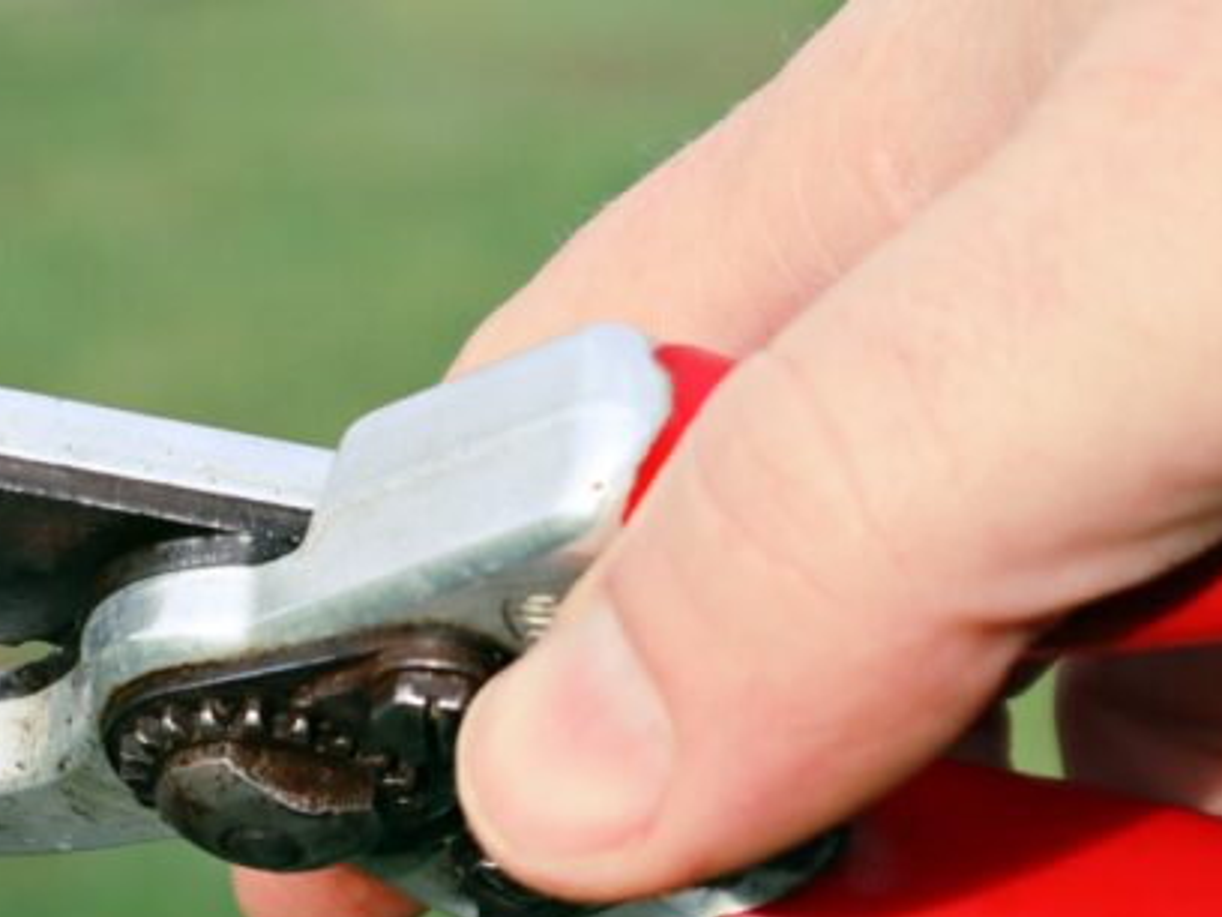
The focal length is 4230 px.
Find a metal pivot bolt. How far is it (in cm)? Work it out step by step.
Location: (268, 804)
Edge pixels: (157, 789), (378, 822)
Apparent size = √((378 - 157)² + (822 - 789)²) = 223 px
Real size ≈ 1.5 cm
Distance from the camera = focal length × real size / apparent size = 4230 × 1.5 / 223 = 28.5 cm
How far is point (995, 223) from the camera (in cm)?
24.9
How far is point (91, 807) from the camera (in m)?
0.298
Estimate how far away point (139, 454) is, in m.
0.286
